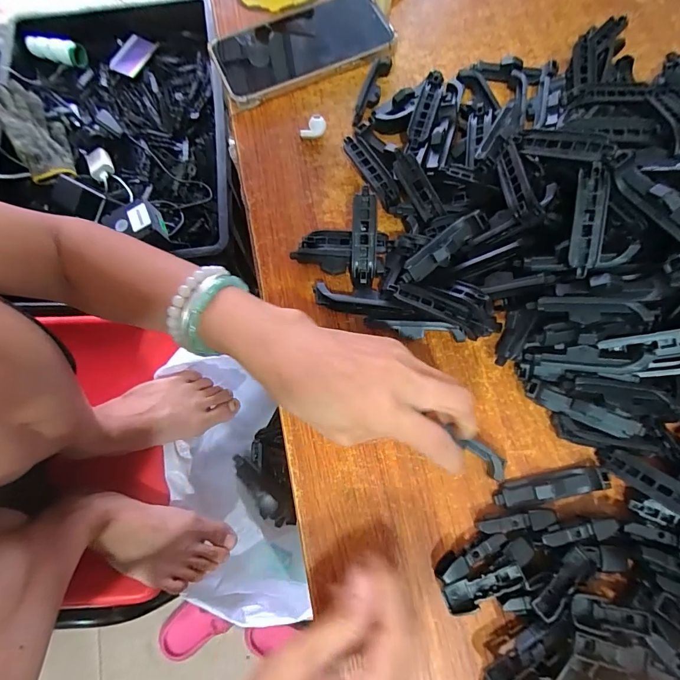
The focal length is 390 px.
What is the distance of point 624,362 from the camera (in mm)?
267

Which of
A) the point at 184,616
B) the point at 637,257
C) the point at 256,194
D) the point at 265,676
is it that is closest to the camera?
the point at 265,676

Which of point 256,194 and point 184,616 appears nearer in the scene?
point 256,194

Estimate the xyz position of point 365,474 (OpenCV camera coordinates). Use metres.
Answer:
(0.018, 0.096, 0.281)

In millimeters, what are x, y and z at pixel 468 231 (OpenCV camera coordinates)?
(98, -83, 300)

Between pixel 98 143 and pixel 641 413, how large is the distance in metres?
0.94

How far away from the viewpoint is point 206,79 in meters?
0.82

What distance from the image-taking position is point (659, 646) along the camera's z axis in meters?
0.24

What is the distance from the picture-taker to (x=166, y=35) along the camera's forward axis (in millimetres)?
827

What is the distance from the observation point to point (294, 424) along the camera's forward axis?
0.954 feet

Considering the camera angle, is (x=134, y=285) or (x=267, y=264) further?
(x=267, y=264)

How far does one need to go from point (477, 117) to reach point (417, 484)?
11.71 inches

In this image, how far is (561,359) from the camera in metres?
0.28

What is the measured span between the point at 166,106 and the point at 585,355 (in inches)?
34.60

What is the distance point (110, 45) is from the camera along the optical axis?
0.85 m

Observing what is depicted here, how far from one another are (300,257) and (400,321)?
0.10 metres

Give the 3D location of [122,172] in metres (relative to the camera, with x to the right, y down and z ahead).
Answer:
(-0.414, -0.319, 0.751)

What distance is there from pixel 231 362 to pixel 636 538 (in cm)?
49.6

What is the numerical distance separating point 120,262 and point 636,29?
536 millimetres

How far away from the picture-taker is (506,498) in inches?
10.57

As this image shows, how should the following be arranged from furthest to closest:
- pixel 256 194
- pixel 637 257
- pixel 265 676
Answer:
pixel 256 194 → pixel 637 257 → pixel 265 676

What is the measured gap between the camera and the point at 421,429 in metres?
0.21

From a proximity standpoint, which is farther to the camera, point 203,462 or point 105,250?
point 203,462
